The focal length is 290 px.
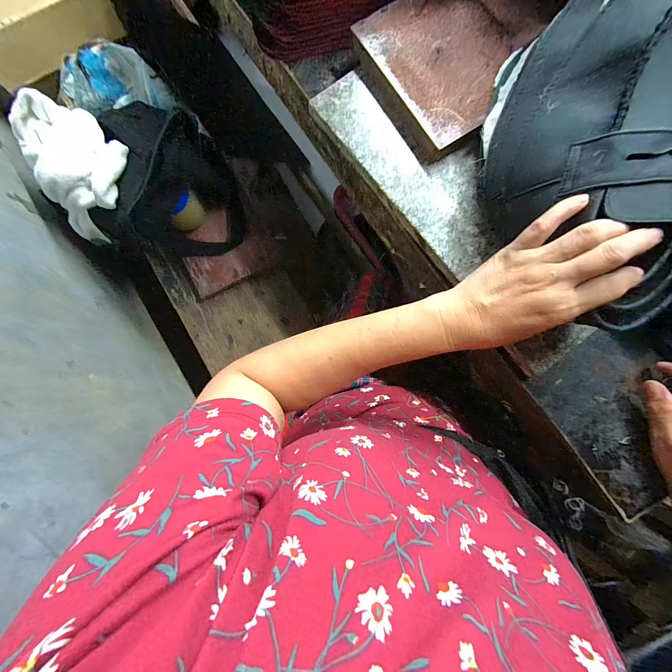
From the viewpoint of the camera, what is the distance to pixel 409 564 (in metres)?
0.16

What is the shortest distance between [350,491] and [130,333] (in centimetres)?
60.8

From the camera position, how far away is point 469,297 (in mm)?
251

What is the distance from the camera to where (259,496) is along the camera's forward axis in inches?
7.11

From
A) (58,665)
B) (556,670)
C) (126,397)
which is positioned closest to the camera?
(58,665)

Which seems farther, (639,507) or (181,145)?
(181,145)

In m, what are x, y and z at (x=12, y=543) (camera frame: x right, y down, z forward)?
(-0.295, 0.189, 0.268)

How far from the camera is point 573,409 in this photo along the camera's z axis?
0.32 metres

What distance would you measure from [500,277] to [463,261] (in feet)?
0.29

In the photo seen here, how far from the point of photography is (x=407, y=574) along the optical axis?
0.520ft

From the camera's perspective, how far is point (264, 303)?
60.8cm

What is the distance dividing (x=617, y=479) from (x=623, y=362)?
0.412ft

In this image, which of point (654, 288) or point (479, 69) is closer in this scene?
point (654, 288)

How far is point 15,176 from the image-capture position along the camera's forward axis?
54.4 cm

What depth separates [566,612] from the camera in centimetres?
18.8

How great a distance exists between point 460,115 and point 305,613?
435 mm

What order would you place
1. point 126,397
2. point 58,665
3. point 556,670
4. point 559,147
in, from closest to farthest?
point 58,665 → point 556,670 → point 559,147 → point 126,397

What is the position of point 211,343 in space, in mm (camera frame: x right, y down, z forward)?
(-253, 15, 596)

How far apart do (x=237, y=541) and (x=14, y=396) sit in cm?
37.7

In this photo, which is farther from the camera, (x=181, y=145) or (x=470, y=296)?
(x=181, y=145)

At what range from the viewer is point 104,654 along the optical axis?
10.1cm

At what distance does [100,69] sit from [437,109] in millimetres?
686

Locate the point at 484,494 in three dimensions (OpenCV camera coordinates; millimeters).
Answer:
(127, 136, 252)
